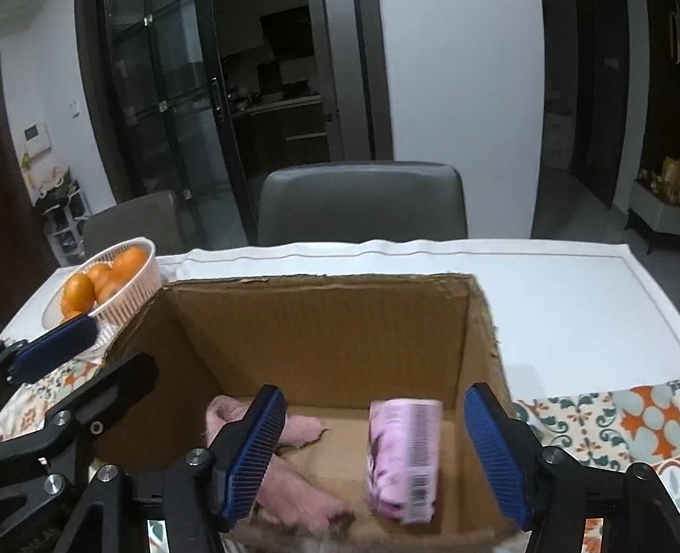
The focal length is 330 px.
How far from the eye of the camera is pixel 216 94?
1262mm

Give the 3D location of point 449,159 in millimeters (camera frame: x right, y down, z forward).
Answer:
(410, -454, 1181)

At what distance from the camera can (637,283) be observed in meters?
0.35

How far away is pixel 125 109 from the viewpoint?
1.38 m

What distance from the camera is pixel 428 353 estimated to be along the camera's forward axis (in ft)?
0.73

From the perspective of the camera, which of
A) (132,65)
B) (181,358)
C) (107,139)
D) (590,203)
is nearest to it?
(181,358)

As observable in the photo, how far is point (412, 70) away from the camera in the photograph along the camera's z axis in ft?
3.33

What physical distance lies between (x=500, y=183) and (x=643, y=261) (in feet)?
4.12

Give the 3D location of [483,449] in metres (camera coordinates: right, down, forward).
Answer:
(0.044, 0.053, 0.086)

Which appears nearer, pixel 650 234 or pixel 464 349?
pixel 464 349

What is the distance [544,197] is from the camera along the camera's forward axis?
223.5 centimetres

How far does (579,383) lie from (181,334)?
0.37 meters

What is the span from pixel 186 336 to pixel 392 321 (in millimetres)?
171

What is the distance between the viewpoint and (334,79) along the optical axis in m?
1.27

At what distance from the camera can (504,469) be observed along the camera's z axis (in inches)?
2.75

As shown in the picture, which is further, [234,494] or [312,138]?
[312,138]

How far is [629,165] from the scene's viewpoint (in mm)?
1625

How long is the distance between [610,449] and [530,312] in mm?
192

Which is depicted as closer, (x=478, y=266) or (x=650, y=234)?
(x=478, y=266)

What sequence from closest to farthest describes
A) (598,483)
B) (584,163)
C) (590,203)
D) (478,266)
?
(598,483) < (478,266) < (590,203) < (584,163)

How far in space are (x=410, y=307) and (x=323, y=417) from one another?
0.14m

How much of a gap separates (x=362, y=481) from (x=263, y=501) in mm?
80

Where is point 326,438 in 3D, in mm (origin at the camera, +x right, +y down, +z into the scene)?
(-14, 137, 261)
